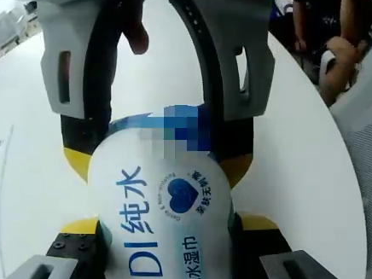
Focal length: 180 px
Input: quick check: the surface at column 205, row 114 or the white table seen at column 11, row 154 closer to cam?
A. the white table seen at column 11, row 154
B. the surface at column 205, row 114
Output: B
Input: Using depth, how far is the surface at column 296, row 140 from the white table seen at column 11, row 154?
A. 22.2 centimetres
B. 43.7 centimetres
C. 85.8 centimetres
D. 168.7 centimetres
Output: B
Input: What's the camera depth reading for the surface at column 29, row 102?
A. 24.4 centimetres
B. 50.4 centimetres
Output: A
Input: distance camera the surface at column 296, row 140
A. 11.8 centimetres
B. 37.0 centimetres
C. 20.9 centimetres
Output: C
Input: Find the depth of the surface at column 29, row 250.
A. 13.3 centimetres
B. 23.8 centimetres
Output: A
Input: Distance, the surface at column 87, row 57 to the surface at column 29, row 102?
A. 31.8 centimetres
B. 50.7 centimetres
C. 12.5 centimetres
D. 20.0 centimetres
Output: A
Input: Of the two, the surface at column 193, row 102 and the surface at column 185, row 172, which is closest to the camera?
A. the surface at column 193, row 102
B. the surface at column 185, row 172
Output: B
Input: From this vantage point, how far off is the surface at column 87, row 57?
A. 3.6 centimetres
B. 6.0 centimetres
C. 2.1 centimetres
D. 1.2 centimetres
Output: B
